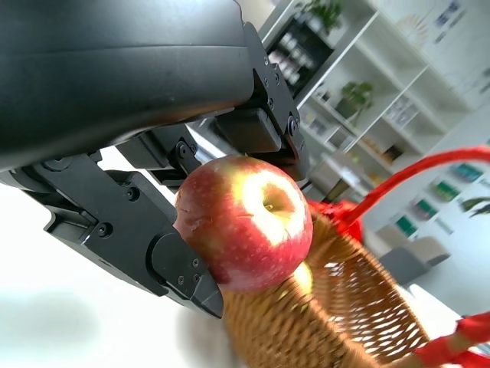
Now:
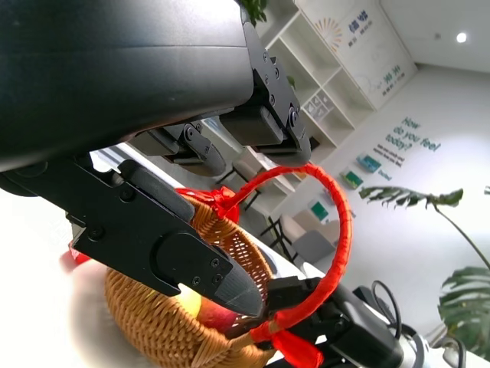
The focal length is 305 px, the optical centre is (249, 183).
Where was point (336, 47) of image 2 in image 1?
[421, 46]
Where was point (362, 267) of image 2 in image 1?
[464, 292]
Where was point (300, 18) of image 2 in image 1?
[378, 19]
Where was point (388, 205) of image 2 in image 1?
out of view
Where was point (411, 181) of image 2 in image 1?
out of view
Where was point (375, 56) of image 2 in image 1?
[470, 50]
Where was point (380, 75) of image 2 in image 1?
[476, 71]
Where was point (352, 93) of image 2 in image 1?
[441, 95]
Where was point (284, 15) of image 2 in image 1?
[360, 19]
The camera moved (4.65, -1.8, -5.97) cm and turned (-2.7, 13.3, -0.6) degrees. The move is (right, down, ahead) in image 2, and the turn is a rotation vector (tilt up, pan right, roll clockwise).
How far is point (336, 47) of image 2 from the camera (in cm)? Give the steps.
In image 1: (421, 46)
Lens distortion: small
Corrected for the turn = (421, 46) rotated by (2.7, -13.3, 0.6) degrees = (341, 44)
Disparity in x = 341 - 336 = 5 px, too small to triangulate
Estimated depth: about 343.2 cm
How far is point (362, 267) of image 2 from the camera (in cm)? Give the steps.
In image 1: (464, 292)
Lens distortion: small
Corrected for the turn = (464, 292) rotated by (2.7, -13.3, 0.6) degrees = (368, 266)
Disparity in x = 368 - 362 = 6 px, too small to triangulate
Estimated depth: about 288.6 cm
